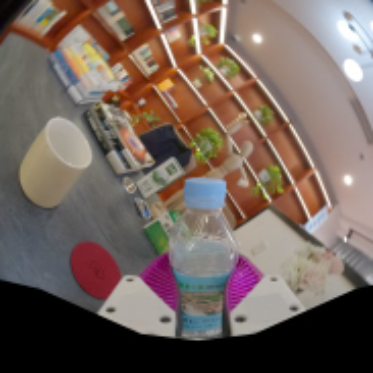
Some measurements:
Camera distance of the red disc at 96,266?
0.21 metres
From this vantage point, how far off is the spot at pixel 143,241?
0.36 metres
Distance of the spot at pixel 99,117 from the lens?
0.42 metres
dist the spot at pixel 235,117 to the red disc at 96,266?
2.49 metres
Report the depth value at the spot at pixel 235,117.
2.30 metres
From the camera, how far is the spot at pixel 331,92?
1.14 metres
